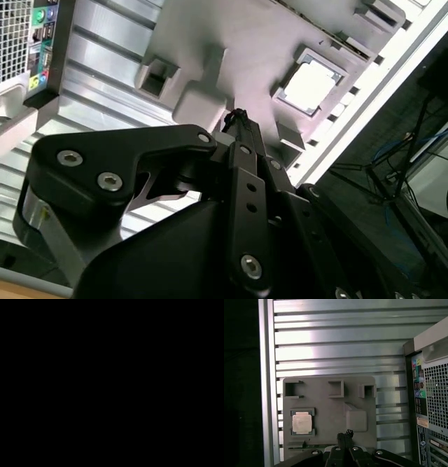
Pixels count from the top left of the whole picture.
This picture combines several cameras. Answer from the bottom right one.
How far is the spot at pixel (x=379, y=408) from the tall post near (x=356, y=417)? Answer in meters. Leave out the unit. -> 0.167
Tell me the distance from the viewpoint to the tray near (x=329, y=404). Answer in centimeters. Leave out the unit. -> 32.7
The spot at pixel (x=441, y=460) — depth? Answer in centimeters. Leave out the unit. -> 27.5
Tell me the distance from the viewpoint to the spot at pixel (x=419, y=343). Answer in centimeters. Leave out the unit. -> 27.0
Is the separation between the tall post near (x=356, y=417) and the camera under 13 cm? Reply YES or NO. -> NO
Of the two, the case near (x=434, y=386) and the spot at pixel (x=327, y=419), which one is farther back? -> spot at pixel (x=327, y=419)
